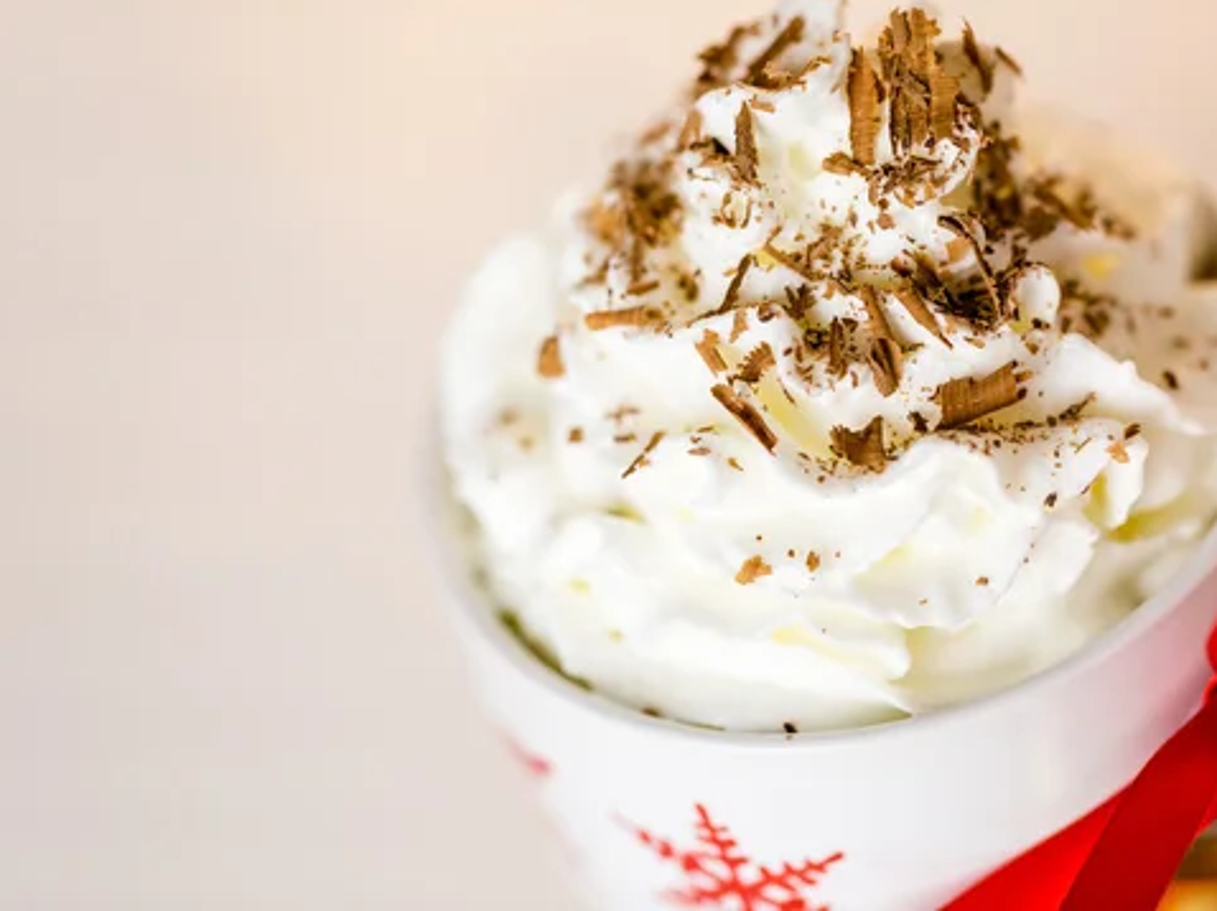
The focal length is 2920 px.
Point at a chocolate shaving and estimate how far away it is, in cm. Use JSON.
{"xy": [910, 77], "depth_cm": 27.4}
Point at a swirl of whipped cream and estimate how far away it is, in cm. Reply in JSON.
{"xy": [846, 388], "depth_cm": 27.0}
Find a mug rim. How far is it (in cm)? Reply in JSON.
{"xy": [945, 716], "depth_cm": 26.0}
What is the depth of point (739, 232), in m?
0.28
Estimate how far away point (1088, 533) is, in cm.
26.6
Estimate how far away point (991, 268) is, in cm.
27.9
